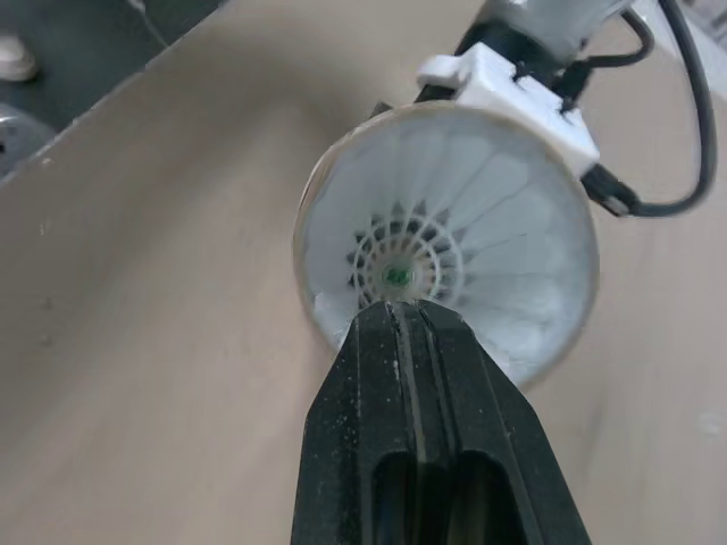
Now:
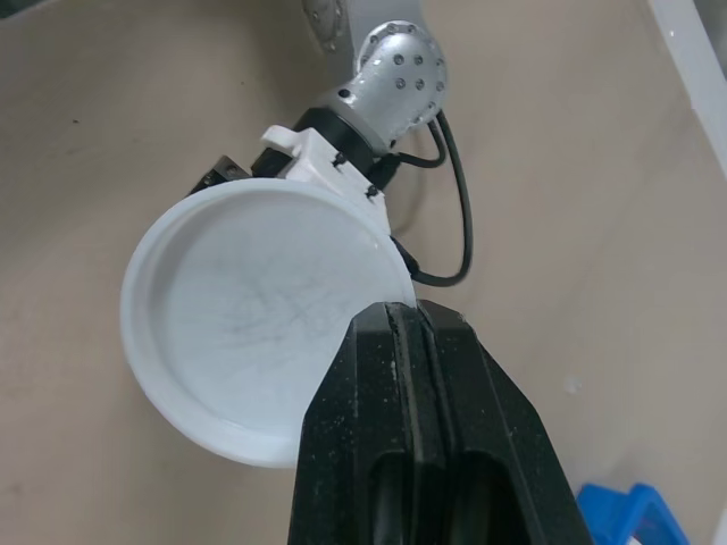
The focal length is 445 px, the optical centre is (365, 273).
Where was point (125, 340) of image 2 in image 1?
moved
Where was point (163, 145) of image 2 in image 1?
[143, 290]
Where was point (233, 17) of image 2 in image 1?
[191, 128]
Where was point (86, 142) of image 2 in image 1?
[49, 314]
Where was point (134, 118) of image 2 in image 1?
[102, 269]
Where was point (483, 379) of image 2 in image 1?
on the gripper
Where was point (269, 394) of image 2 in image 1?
out of view
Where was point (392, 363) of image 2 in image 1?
on the gripper
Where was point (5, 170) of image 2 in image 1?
out of view
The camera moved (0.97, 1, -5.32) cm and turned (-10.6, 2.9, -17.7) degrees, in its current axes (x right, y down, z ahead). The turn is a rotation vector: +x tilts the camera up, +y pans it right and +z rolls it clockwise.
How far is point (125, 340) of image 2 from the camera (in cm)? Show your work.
In image 1: it moved, so can't triangulate
Estimated depth ≈ 9.3 cm
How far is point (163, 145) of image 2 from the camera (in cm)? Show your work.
In image 1: (143, 290)
Lens distortion: small
With the camera's turn undone = (143, 290) rotated by (10.6, -2.9, 17.7) degrees = (127, 132)
Parallax in x = 127 − 163 = -36 px
Pixels from centre = 127 − 365 = -238 px
Depth = (focal length × move right − pixels from centre × move ahead) ÷ parallax = (445 × 0.97 − (-238) × (-5.32)) ÷ (-36) = (431.65 − 1266.16) ÷ (-36) = -834.51 ÷ (-36) = 23.2 cm
